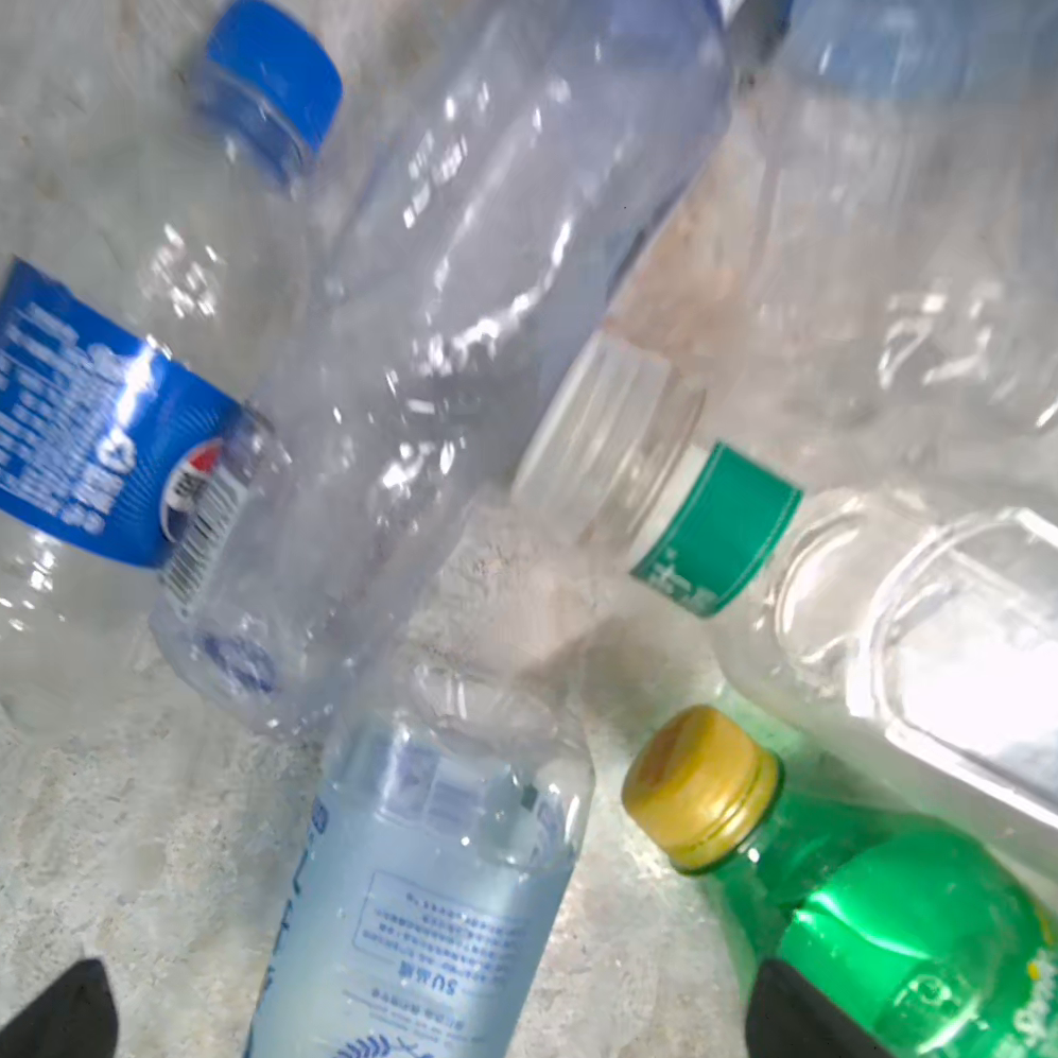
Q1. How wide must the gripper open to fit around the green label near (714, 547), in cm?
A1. 1.8 cm.

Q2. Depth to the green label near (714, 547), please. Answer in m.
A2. 0.137 m.

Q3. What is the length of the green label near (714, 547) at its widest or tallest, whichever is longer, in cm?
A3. 2.9 cm.

